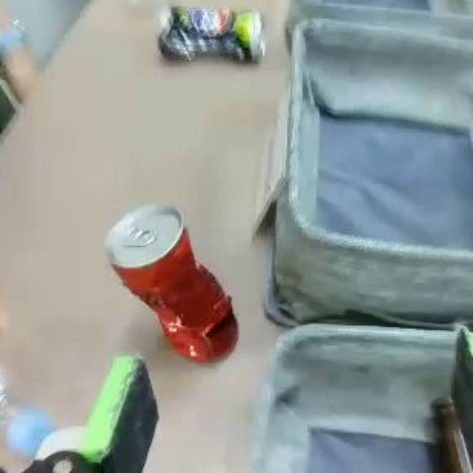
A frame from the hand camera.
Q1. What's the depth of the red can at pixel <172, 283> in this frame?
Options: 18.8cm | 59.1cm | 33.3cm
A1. 33.3cm

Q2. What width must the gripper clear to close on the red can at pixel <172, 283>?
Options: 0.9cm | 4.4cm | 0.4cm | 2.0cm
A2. 4.4cm

